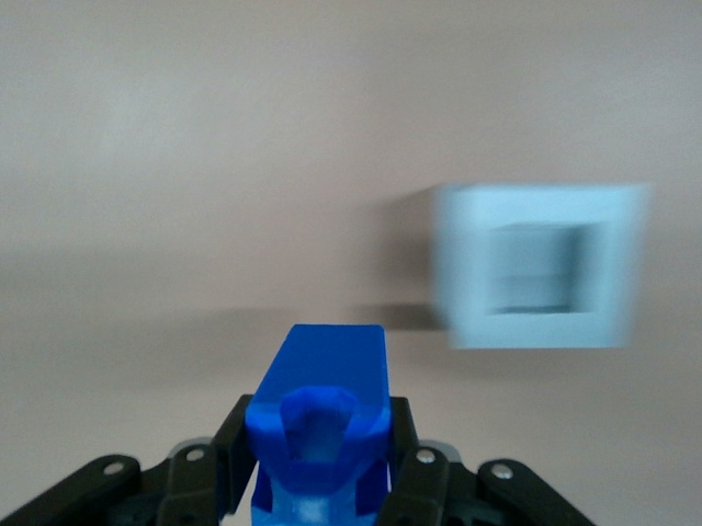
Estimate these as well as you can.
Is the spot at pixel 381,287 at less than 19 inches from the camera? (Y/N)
Y.
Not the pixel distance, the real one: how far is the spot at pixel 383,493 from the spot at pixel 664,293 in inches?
11.9
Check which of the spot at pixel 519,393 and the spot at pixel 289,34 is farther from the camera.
spot at pixel 519,393
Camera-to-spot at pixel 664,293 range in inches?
12.7
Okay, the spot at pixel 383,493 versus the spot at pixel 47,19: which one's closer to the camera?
spot at pixel 383,493
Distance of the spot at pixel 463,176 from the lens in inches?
12.0
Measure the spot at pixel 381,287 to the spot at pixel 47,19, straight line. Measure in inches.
11.5
